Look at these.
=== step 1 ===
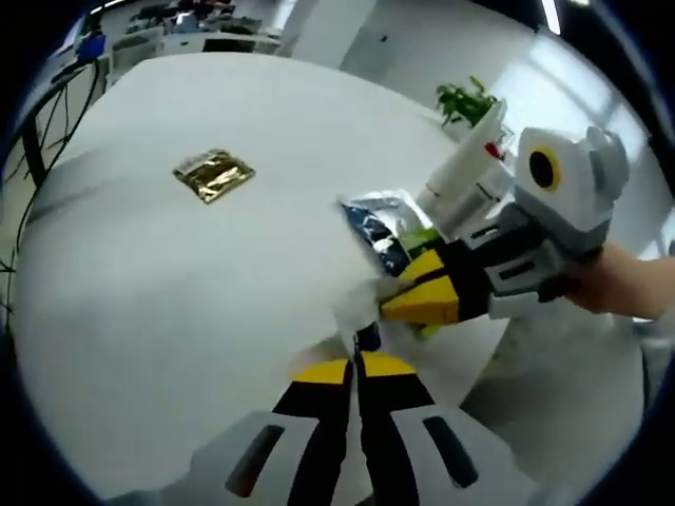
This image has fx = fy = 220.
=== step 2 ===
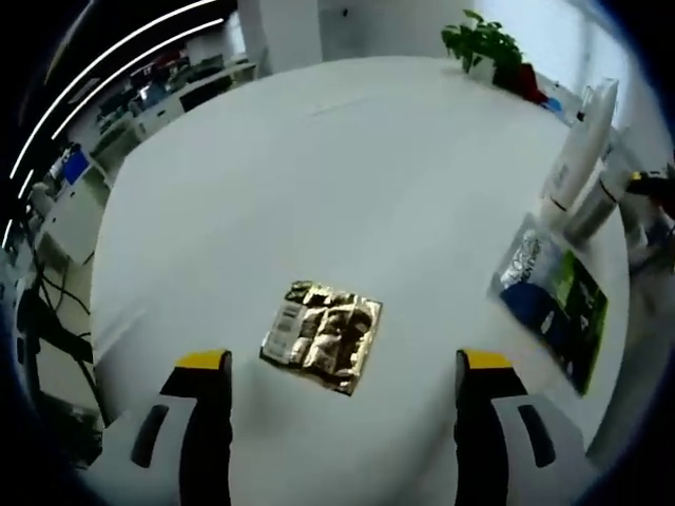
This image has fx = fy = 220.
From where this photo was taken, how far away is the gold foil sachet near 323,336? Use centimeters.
The depth is 13.3 centimeters.
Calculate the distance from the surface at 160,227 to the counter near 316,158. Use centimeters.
It's about 21.3 centimeters.
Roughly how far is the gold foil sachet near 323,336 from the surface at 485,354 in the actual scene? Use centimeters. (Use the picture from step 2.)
Estimated: 9.6 centimeters.
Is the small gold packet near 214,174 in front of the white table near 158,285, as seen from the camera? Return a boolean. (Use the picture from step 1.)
False
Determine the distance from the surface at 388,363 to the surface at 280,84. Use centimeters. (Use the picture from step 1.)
Straight line: 56.9 centimeters.
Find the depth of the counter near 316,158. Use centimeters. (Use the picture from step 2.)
Estimated at 24.4 centimeters.
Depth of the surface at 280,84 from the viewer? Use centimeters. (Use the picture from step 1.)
The camera is 40.5 centimeters from the surface at 280,84.
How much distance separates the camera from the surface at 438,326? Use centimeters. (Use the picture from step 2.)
Its depth is about 13.2 centimeters.
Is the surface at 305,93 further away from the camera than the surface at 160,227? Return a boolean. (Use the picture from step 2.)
True
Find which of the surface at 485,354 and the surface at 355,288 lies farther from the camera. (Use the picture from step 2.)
It's the surface at 355,288.
